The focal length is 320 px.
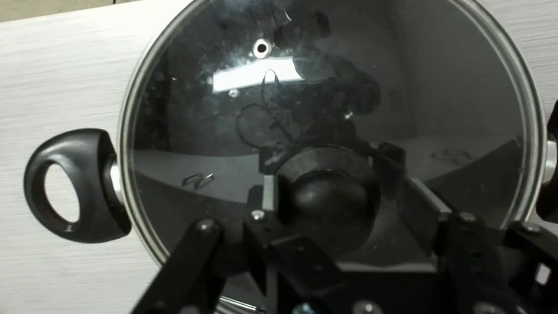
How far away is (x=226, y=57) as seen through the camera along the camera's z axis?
0.157 meters

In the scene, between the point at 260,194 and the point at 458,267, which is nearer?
the point at 458,267

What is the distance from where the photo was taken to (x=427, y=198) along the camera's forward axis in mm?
138

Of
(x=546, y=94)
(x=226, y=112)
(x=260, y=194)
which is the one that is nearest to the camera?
(x=260, y=194)

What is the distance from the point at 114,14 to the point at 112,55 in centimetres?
3.5

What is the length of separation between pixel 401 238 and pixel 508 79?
0.310ft

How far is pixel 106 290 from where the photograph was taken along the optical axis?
0.374 m

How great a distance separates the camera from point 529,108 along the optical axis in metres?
0.159

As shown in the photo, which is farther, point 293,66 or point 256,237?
point 293,66

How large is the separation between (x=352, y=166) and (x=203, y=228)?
2.89 inches

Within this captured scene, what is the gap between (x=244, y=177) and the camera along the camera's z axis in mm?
168

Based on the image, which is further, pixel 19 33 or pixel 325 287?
pixel 19 33

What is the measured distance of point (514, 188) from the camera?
16.9cm

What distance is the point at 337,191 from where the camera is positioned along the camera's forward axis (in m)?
0.138

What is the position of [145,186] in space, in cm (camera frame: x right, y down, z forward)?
(-7.6, 1.6, 18.1)

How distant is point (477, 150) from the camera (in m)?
0.164

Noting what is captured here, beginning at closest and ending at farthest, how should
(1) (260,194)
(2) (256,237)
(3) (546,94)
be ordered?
1. (2) (256,237)
2. (1) (260,194)
3. (3) (546,94)

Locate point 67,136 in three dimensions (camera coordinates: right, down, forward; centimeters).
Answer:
(-13.4, -1.4, 20.2)

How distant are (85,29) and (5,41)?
0.258ft

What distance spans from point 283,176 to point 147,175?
8.0 cm

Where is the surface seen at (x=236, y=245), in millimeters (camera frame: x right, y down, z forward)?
(-16, 31, 114)

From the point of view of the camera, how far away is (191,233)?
110mm
